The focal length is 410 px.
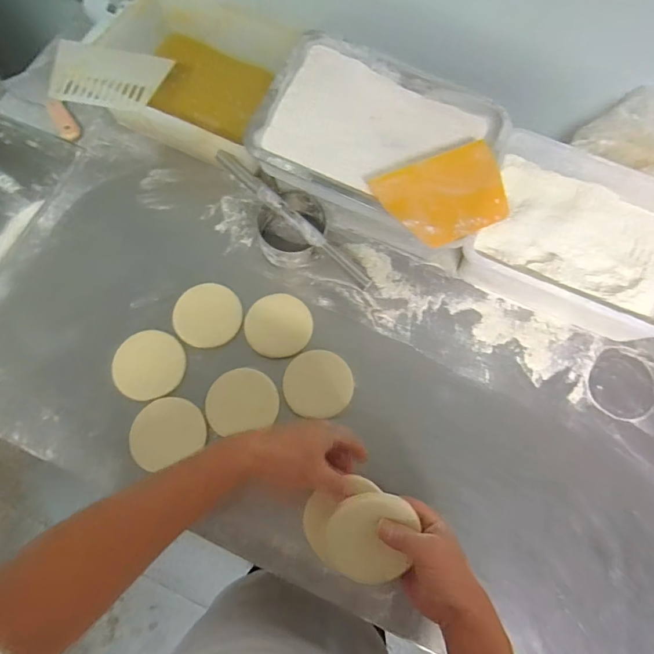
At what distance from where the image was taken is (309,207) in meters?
0.66

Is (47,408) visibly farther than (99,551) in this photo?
Yes

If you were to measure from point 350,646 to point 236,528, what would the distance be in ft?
0.86

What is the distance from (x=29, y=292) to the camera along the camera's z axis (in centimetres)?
63.3

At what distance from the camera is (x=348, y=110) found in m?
0.66

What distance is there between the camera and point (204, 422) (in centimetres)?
59.2

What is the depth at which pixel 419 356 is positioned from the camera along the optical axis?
0.64 meters

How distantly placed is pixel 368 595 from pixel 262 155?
62.4 centimetres

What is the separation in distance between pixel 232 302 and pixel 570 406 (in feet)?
1.79

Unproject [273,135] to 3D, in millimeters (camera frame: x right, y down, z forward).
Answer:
(-81, -291, 623)

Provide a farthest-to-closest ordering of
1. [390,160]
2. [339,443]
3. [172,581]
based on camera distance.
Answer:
[172,581]
[390,160]
[339,443]

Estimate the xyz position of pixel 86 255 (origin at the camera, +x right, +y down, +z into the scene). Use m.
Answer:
(-0.385, -0.113, 0.656)

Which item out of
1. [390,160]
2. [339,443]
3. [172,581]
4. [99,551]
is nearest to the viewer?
[99,551]

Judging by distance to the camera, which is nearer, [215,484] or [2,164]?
[215,484]

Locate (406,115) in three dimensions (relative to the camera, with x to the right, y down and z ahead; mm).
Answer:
(130, -346, 670)

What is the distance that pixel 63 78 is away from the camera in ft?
2.19

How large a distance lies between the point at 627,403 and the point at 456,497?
0.31 metres

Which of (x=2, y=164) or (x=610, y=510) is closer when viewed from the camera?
(x=610, y=510)

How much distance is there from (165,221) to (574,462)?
2.439 feet

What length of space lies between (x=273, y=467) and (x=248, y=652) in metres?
0.29

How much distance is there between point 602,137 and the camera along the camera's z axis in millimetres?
641

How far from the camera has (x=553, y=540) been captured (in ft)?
1.91

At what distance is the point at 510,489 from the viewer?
591 millimetres
